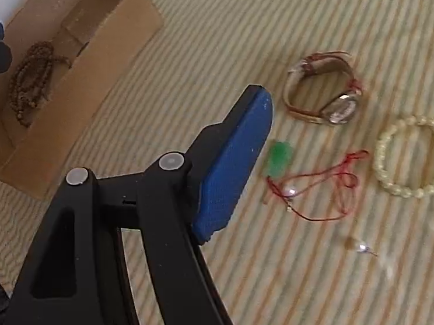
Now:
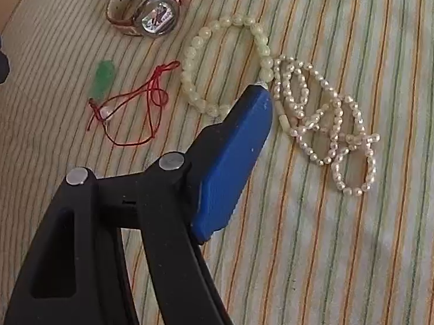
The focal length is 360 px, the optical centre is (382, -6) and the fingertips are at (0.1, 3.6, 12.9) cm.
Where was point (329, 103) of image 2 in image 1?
out of view
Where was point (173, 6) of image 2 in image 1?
[357, 101]
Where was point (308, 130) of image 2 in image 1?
out of view
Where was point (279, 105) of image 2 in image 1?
out of view
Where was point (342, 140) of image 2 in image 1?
out of view
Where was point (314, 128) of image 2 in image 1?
out of view
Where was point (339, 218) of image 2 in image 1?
out of view
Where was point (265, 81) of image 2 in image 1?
out of view
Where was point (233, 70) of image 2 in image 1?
[418, 161]
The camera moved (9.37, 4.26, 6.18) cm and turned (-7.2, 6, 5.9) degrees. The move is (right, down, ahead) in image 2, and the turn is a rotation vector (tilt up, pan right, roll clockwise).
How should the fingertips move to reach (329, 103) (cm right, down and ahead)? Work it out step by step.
Match in image 1: out of view, so can't triangulate
Depth by eye ≈ 17.2 cm
Right of the camera ≈ -2.6 cm
Down from the camera ≈ 5.5 cm
Offset = (right, down, depth) − fingertips = (-2.6, 5.5, 17.2) − (0.1, 3.6, 12.9) = (-2.7, 1.9, 4.3) cm
Between the fingers? no
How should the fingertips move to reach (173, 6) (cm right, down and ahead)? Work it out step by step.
Match in image 1: (357, 101)
Lens distortion: too large to triangulate
Depth by eye ≈ 20.1 cm
Right of the camera ≈ -13.3 cm
Down from the camera ≈ 0.8 cm
Offset = (right, down, depth) − fingertips = (-13.3, 0.8, 20.1) − (0.1, 3.6, 12.9) = (-13.4, -2.8, 7.2) cm
Between the fingers? no
